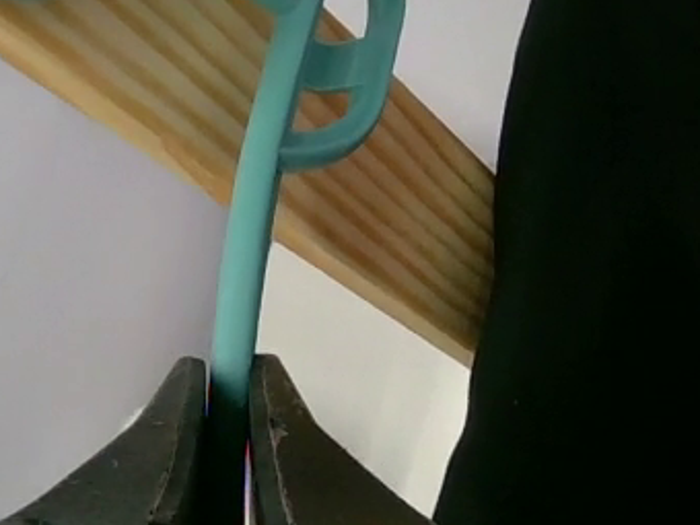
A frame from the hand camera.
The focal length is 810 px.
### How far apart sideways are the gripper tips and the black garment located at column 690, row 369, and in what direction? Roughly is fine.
right: 11 cm

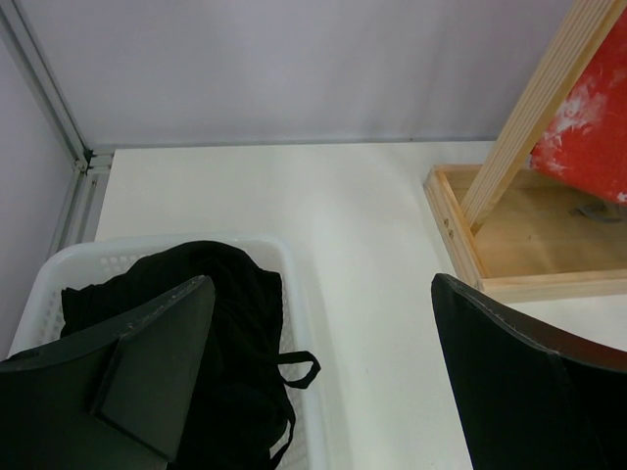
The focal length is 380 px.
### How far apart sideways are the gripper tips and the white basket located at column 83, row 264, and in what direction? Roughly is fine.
left: 26 cm

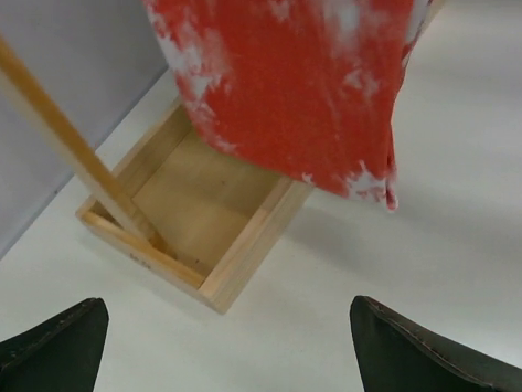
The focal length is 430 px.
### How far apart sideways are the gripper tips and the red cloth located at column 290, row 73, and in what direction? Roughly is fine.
right: 4 cm

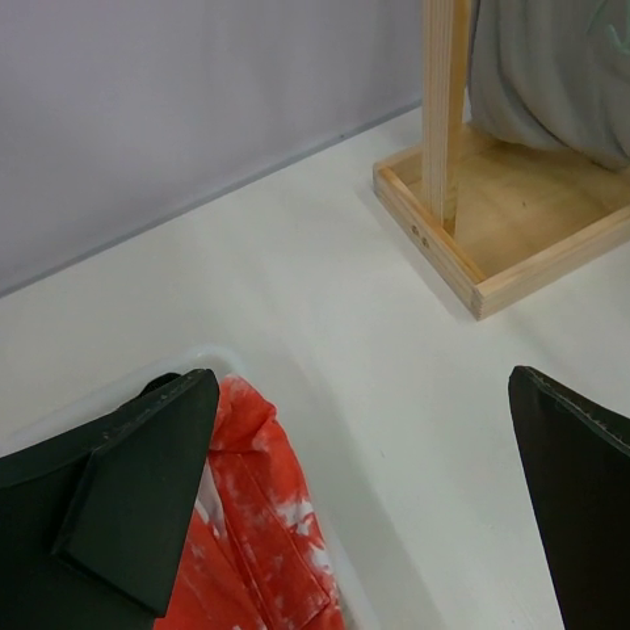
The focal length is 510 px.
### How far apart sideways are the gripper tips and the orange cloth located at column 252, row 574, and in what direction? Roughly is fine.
left: 7 cm

